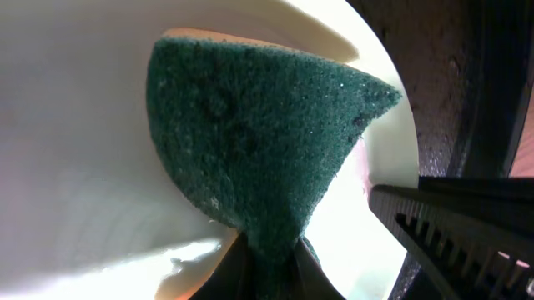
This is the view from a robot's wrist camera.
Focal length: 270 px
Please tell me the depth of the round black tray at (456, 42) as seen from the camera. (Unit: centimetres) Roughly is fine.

Depth: 14 cm.

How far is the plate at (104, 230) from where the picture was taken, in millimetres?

The camera is 87 mm from the plate at (104, 230).

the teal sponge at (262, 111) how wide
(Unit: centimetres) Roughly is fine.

Around 7 cm across.

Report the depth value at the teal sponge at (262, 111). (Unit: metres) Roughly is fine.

0.08 m, roughly.

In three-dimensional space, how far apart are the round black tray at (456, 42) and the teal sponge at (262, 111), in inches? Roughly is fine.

Looks like 5 in.

